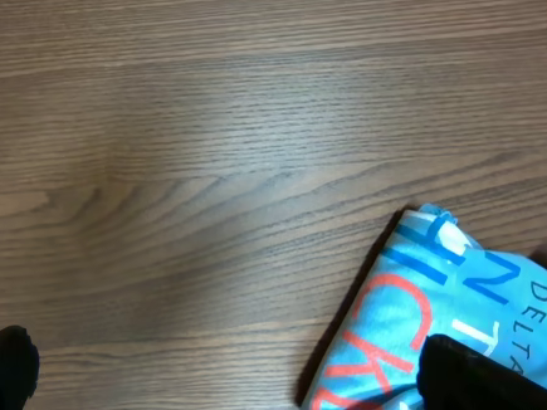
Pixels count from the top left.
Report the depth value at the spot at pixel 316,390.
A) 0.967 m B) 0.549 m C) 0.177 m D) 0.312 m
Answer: D) 0.312 m
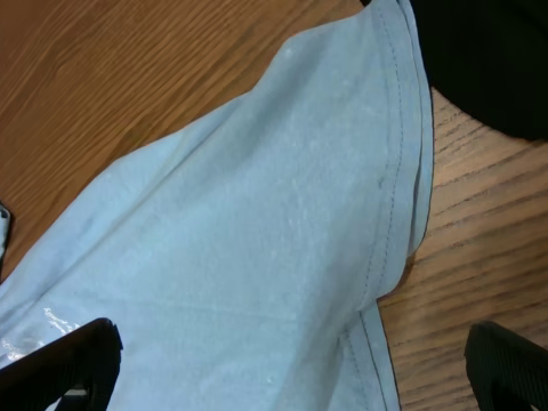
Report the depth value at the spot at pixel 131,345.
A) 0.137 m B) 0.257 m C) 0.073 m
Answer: B) 0.257 m
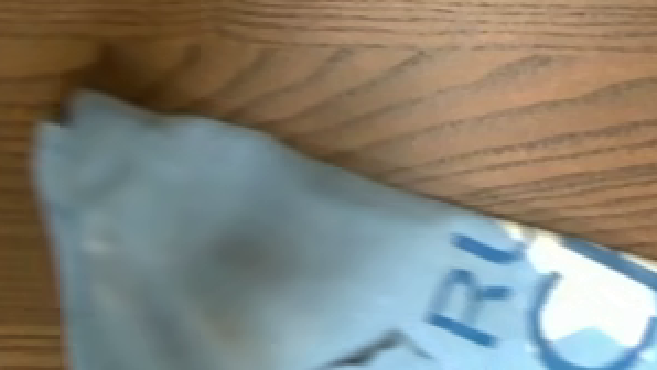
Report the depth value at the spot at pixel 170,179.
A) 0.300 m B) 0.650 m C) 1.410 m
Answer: A) 0.300 m
